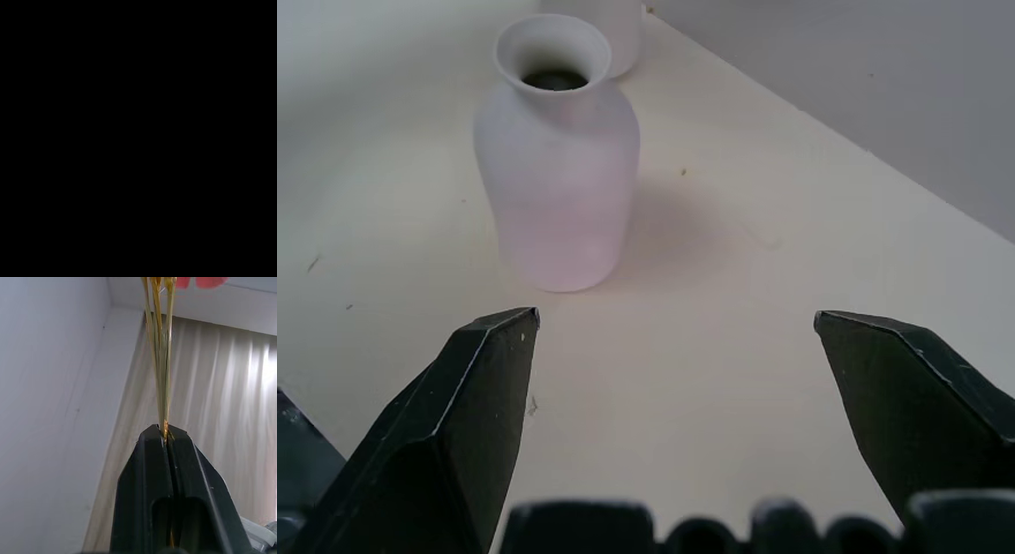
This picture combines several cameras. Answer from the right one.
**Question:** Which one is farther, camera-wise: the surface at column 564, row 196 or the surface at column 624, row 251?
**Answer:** It would be the surface at column 624, row 251.

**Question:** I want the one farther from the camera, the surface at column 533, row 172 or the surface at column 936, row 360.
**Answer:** The surface at column 533, row 172 is more distant.

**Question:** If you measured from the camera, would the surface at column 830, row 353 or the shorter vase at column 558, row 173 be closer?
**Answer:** Looks like the surface at column 830, row 353.

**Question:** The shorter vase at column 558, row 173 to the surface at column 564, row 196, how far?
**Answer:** Around 1.2 cm, point to point.

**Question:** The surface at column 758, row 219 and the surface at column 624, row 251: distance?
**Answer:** About 10.9 cm, straight-line.

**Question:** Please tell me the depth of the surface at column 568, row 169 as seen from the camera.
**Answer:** Somewhere near 19.1 cm.

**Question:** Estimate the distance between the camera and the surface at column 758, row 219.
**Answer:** About 34.4 cm.

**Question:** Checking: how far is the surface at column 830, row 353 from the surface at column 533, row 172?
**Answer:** Around 14.1 cm, point to point.

